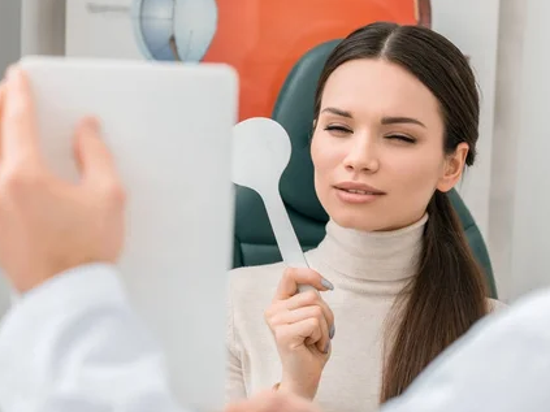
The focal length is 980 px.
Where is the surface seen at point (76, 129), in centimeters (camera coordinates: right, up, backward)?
(-10, 4, -48)

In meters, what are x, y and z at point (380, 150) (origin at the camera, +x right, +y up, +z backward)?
(0.13, 0.07, -1.24)

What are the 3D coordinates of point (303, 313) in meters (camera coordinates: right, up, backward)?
(0.03, -0.12, -1.11)

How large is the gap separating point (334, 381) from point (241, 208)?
428mm

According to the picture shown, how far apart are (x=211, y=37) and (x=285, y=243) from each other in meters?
0.77

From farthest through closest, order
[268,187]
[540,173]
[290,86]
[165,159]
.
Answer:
[540,173] → [290,86] → [268,187] → [165,159]

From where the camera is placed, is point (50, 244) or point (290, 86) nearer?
point (50, 244)

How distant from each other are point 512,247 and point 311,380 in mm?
1036

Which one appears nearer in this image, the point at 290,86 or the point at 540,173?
the point at 290,86

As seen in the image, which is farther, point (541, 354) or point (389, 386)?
point (389, 386)

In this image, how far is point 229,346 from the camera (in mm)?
1333

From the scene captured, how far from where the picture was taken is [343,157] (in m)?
1.24

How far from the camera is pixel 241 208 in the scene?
1.62 m

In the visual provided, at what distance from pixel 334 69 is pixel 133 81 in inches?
34.3

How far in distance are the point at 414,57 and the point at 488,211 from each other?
832 mm

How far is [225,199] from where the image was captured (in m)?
0.51

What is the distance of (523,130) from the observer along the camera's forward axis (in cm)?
203

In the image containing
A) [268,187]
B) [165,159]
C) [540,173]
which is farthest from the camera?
[540,173]

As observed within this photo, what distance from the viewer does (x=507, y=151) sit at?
202cm

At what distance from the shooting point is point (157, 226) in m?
0.50

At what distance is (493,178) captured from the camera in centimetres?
204

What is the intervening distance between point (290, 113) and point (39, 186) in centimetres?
122

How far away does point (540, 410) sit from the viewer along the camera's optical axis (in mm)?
399
